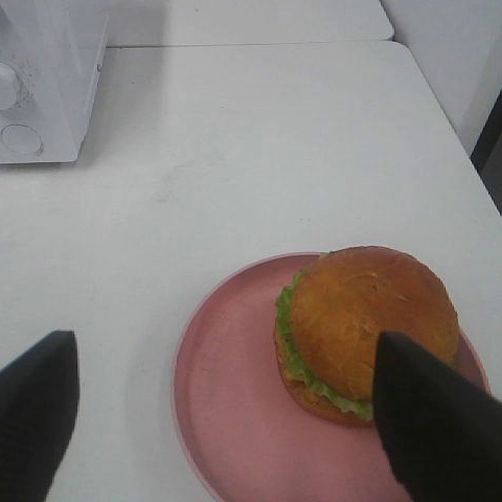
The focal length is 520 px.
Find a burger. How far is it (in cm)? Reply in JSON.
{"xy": [364, 329], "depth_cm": 29.2}
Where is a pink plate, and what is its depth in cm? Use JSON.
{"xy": [228, 419], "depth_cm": 35.3}
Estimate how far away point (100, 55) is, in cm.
63.5
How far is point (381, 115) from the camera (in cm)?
59.3
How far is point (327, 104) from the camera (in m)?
0.61
